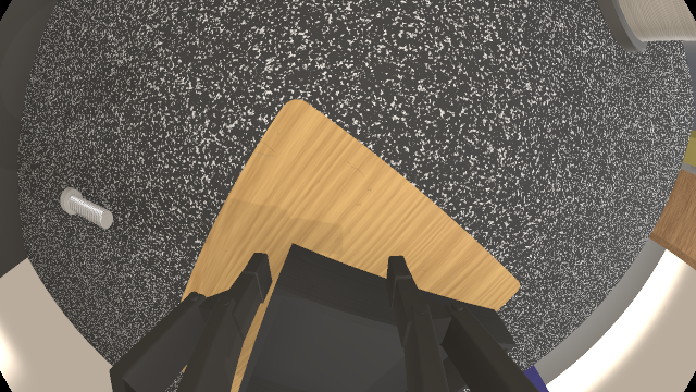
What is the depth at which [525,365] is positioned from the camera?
0.211m

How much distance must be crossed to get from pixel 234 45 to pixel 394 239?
0.147 metres

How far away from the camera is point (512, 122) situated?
119 millimetres

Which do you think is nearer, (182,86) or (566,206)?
(182,86)

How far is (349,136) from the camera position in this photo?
0.123 m

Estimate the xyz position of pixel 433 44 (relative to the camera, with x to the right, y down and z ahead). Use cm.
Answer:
(4.6, -8.2, 10.7)

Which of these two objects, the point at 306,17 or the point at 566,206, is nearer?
the point at 306,17

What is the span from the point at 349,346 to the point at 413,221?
0.118 m

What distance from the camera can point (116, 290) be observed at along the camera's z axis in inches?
6.65

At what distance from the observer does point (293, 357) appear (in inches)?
6.99

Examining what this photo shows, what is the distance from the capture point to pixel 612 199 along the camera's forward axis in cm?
13.5

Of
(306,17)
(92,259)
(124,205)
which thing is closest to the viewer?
(306,17)

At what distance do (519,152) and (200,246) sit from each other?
0.222 m

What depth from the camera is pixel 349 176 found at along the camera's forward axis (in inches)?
5.13

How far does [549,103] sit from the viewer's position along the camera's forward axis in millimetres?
114

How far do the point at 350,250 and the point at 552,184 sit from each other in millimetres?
153

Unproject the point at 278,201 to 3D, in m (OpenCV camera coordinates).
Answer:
(-0.039, 0.003, 0.135)

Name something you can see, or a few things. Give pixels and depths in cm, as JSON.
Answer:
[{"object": "bolt", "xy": [85, 208], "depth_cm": 11.8}, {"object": "tray", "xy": [336, 343], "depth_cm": 16.9}]
